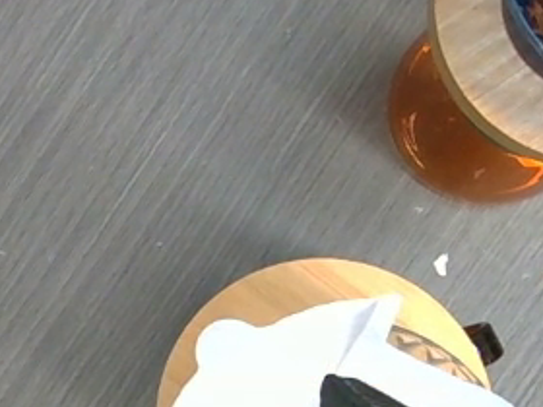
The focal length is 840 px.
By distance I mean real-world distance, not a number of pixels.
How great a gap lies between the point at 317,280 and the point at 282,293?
0.044 ft

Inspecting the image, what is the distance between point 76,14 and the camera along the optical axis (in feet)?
1.360

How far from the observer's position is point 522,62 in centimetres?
27.2

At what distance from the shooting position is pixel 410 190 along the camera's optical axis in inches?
16.23

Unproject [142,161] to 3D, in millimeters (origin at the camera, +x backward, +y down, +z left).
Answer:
(-408, -20, 63)

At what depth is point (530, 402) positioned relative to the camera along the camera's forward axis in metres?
0.404

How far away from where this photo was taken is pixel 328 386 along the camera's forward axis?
14.7 cm

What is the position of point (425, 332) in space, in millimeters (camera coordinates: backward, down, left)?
(-307, 46, -53)

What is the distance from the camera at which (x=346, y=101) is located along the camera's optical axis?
0.415 m

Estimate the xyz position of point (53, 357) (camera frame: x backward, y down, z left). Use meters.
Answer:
(-0.395, 0.075, 0.106)

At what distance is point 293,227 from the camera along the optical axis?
1.338 ft

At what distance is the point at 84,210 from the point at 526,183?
204 mm

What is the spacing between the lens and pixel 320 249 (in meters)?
0.407

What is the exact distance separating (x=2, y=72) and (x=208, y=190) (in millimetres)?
119

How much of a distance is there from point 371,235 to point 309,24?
0.104 meters

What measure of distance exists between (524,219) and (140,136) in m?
0.181

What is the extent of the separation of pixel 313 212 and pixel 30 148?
0.463 feet

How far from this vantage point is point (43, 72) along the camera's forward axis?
0.411m
